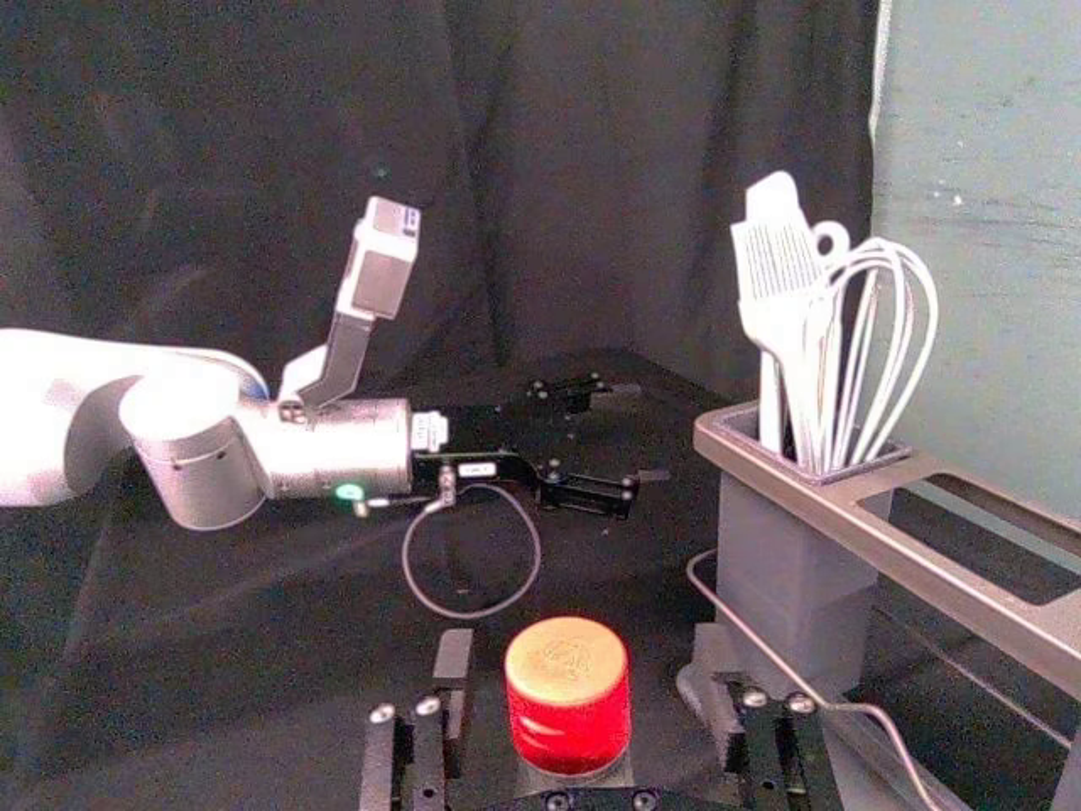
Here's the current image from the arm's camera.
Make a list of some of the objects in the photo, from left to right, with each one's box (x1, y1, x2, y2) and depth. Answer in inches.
bottle with red cap: [505, 617, 633, 794], 5.9 in
gray metal rack: [694, 404, 1081, 808], 10.3 in
gray utensil holder: [713, 404, 910, 696], 10.5 in

